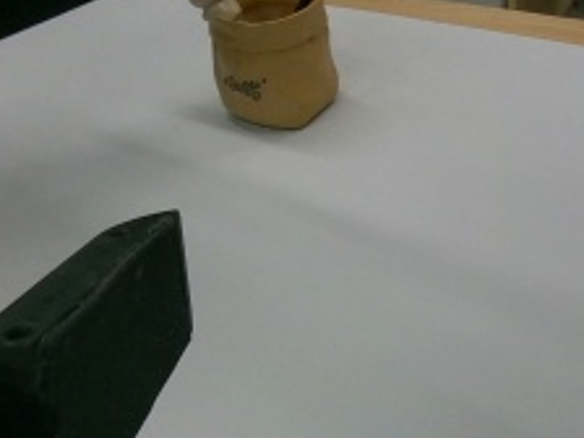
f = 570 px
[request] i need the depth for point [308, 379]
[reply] The depth is 23.7cm.
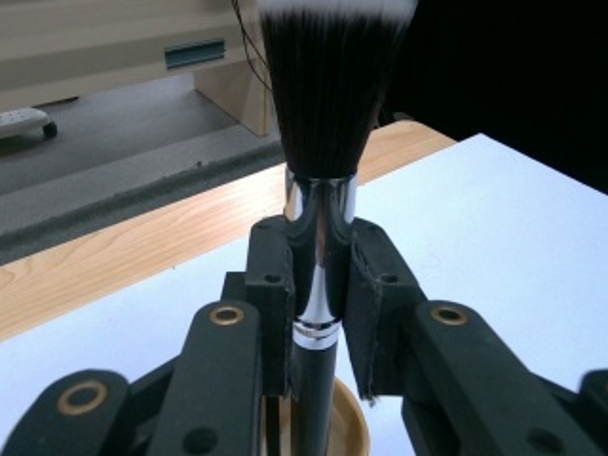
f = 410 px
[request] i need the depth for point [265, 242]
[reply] The depth is 9.2cm.
